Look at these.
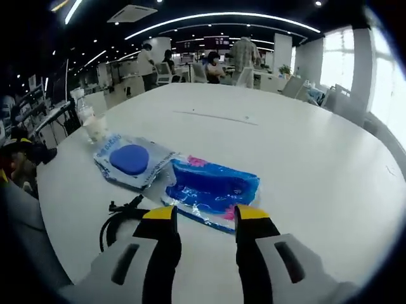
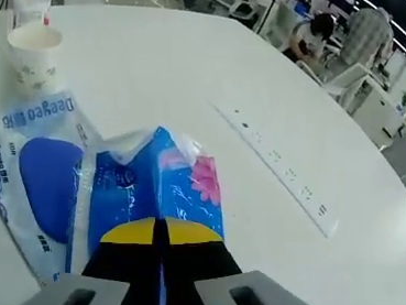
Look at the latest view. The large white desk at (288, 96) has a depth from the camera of 0.564 meters.
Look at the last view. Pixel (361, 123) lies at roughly 2.349 meters from the camera.
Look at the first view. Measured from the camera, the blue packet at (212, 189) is 0.188 meters away.
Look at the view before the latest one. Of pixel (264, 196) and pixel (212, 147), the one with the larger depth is pixel (212, 147).
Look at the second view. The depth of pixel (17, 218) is 0.148 meters.
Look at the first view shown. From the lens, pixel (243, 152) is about 0.287 meters away.
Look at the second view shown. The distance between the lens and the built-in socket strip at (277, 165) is 0.362 meters.
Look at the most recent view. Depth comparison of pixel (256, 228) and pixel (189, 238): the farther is pixel (256, 228).
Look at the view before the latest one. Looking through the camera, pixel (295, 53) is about 3.453 meters away.
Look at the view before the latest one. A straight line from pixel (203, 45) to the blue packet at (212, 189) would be 3.559 meters long.
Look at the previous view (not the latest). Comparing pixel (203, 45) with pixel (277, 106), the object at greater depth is pixel (203, 45).
